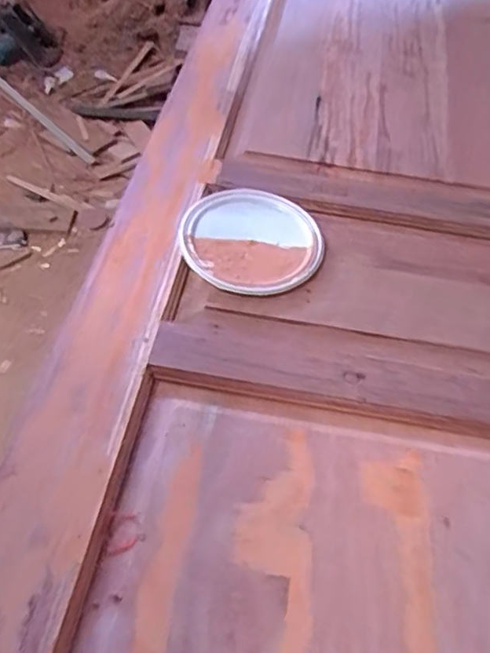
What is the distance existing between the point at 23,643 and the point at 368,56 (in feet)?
3.599

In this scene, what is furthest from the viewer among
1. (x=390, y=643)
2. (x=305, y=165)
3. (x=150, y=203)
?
(x=305, y=165)

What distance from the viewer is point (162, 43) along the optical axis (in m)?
2.516

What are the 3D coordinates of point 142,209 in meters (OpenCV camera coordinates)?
(-0.135, -0.154, 0.804)

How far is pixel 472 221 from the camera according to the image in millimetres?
840

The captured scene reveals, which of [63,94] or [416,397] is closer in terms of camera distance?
[416,397]

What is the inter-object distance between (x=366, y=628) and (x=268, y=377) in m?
0.252

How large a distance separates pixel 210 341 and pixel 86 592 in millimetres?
276

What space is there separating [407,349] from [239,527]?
0.284 m

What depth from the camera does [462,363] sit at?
690 millimetres

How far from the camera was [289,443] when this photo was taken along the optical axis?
0.612 metres

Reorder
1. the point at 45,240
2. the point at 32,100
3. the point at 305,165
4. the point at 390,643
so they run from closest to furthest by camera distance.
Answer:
the point at 390,643 → the point at 305,165 → the point at 45,240 → the point at 32,100

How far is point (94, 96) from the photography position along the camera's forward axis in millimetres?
2497

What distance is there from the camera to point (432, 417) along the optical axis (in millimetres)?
639

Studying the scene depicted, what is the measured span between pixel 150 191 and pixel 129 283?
167 mm

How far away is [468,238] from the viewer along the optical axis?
2.702 feet

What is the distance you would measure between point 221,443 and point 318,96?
68.5 cm

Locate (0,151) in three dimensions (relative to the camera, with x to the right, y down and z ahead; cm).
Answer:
(-93.4, -67.1, 232.5)

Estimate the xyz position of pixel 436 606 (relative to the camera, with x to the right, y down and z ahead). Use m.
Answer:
(0.163, 0.238, 0.528)

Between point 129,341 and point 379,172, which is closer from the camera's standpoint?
point 129,341

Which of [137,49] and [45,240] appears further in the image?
[137,49]

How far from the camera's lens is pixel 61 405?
0.613 m

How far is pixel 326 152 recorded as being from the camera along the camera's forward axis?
0.913 meters
